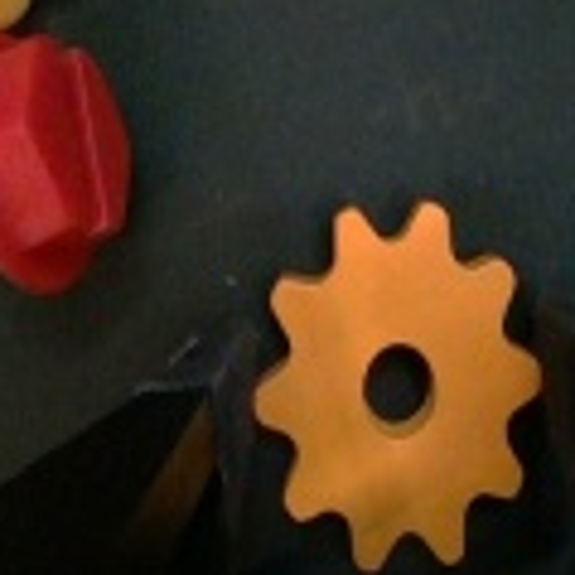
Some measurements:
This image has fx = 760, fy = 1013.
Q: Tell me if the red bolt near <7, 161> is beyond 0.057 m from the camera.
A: Yes.
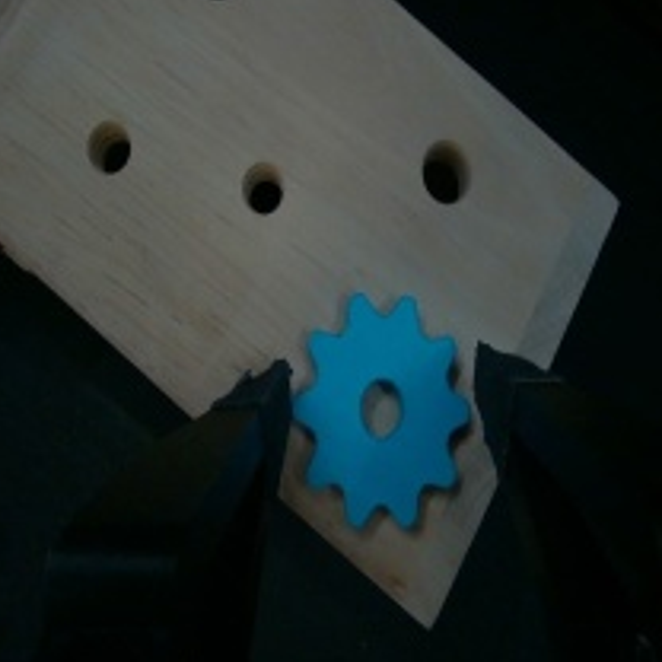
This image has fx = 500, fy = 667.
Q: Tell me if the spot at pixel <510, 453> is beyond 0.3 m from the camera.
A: No.
